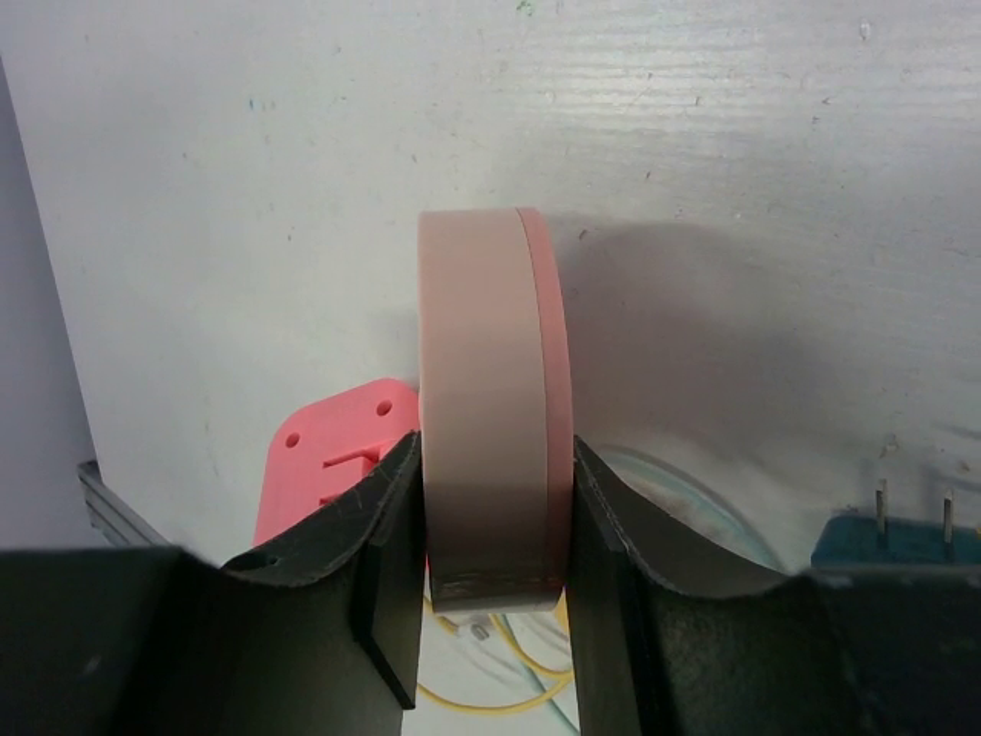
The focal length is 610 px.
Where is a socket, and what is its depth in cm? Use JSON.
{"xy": [488, 414], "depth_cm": 11.2}
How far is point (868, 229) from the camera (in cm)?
13.9
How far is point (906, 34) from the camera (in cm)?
12.6
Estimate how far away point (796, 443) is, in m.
0.163
